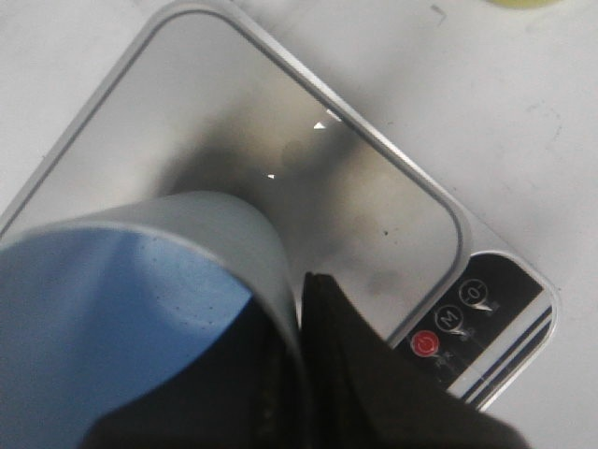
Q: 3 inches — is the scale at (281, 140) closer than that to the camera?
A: No.
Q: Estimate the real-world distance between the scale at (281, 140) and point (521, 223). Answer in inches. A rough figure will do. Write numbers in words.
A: Five inches.
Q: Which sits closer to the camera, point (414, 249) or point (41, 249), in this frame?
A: Point (41, 249).
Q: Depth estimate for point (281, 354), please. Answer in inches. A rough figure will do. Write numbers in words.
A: Three inches.
